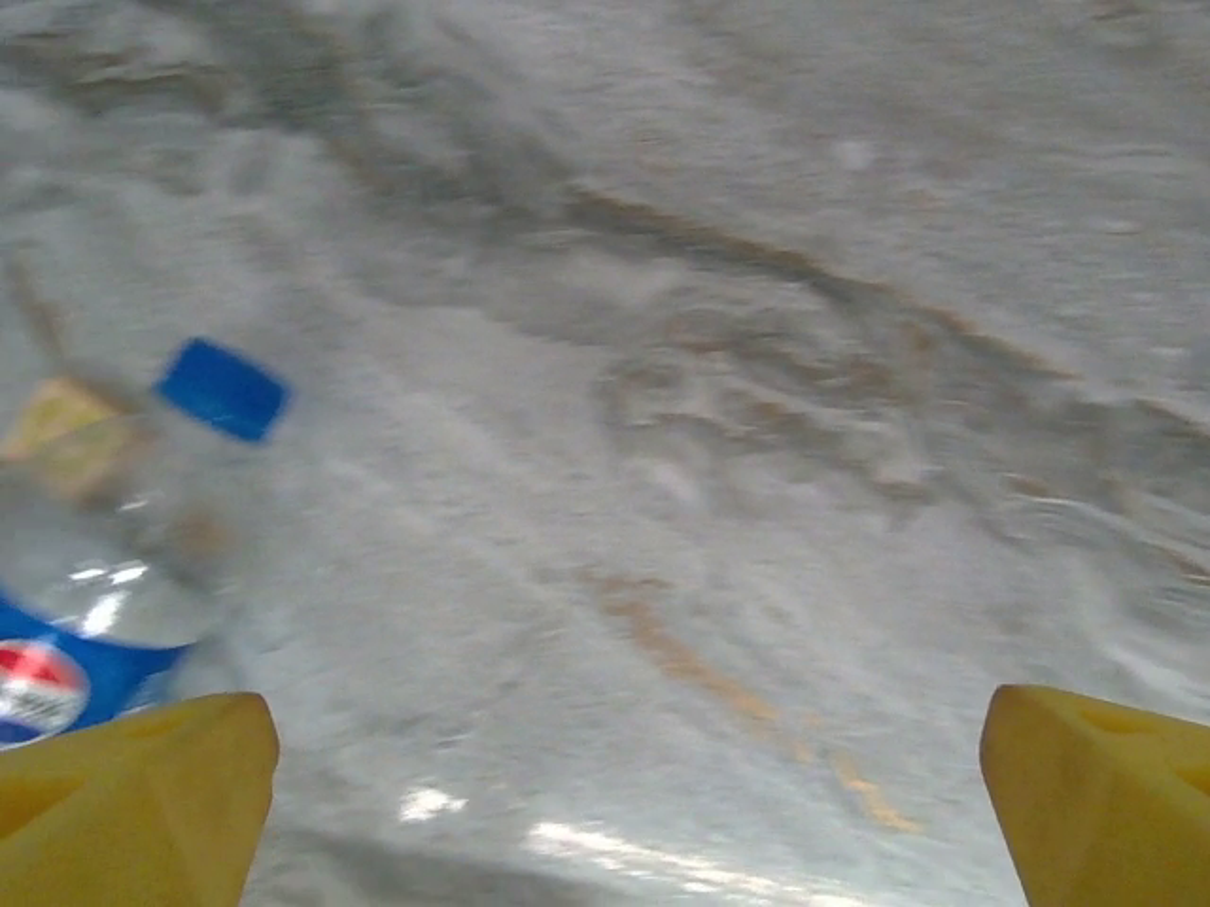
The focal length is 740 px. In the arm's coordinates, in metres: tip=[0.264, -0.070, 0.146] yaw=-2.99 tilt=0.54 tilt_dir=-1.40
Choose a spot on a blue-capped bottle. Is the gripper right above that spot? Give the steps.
Blue-capped bottle: at (114, 569)
Going straight down, the gripper lands at: (629, 611)
Offset right in the image ≈ -0.150 m
Offset up in the image ≈ 0.014 m
Image right, in the arm's axes = (cos(yaw), sin(yaw)) = (cos(-2.99), sin(-2.99)) = (-0.989, -0.151)
Image up, in the arm's axes = (-sin(yaw), cos(yaw)) = (0.151, -0.989)
Move = offset right × image right + offset up × image up = -0.150 × (-0.989, -0.151) + 0.014 × (0.151, -0.989) = (0.150, 0.009) m
Target = tip + move = (0.264, -0.070) + (0.150, 0.009) = (0.414, -0.061) m
Distance to move = √(0.150² + 0.009²) = 0.150 m
Lined up (within 0.02 m)? 0.150 ≥ 0.02, so no
